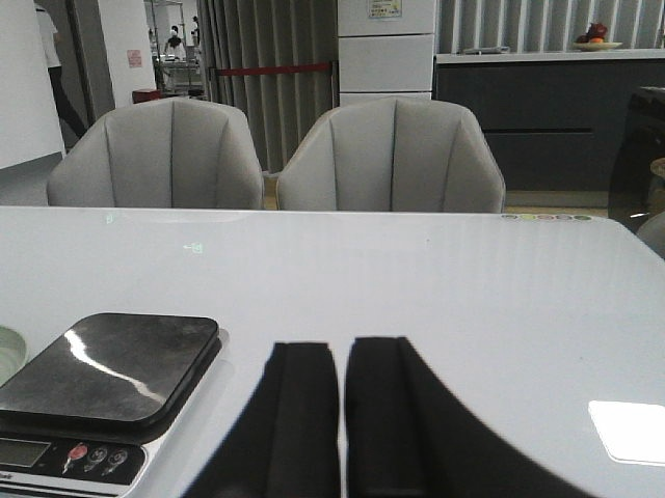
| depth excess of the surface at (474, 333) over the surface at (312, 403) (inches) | 16.1 |
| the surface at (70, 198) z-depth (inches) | 45.1 |
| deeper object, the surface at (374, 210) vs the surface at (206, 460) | surface at (374, 210) |
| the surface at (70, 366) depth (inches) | 16.2 |
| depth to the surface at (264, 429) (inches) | 3.6 |
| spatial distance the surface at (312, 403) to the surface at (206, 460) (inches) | 11.8 |
